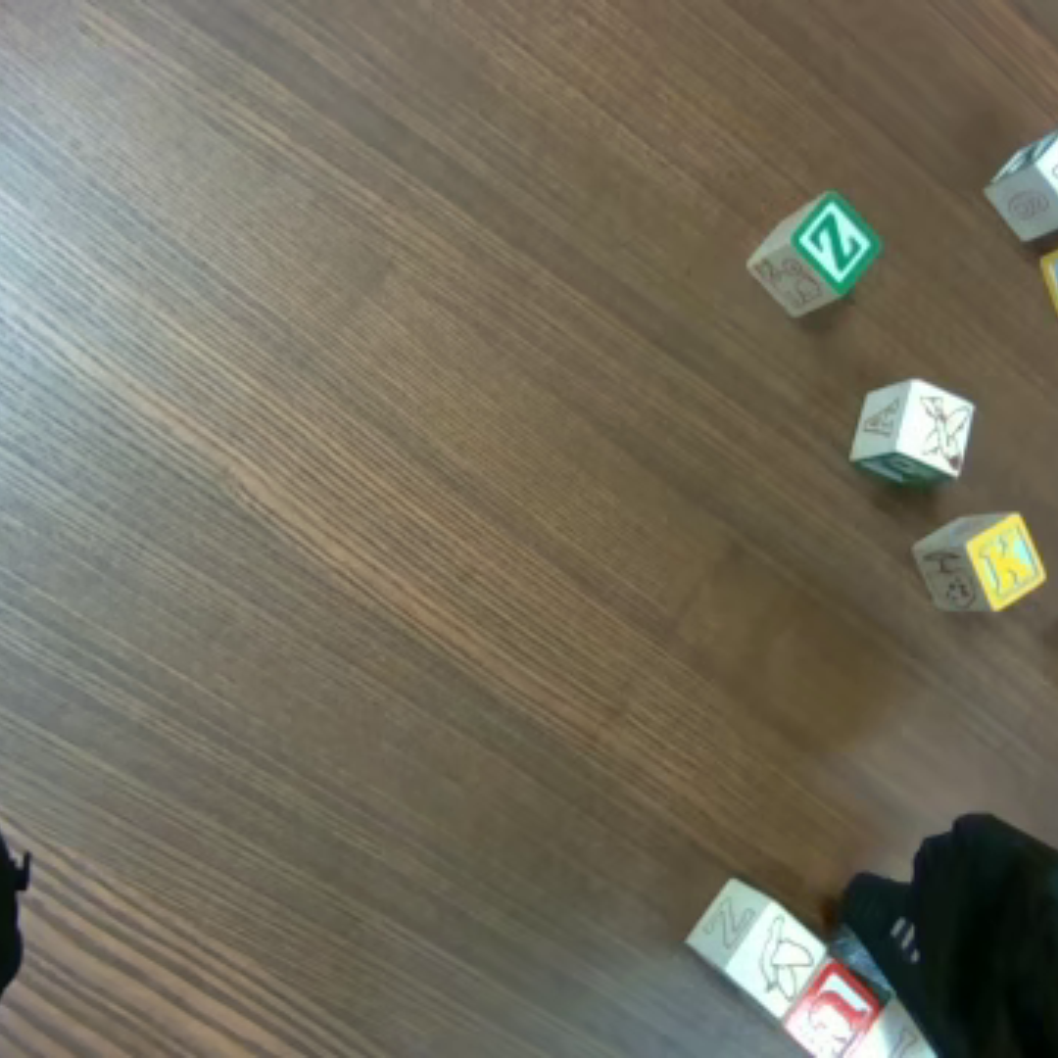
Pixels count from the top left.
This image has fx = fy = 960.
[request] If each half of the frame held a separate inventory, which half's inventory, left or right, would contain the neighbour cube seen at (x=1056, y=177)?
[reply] Right
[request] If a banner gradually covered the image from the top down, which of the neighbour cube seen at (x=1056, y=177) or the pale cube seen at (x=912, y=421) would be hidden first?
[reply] The neighbour cube
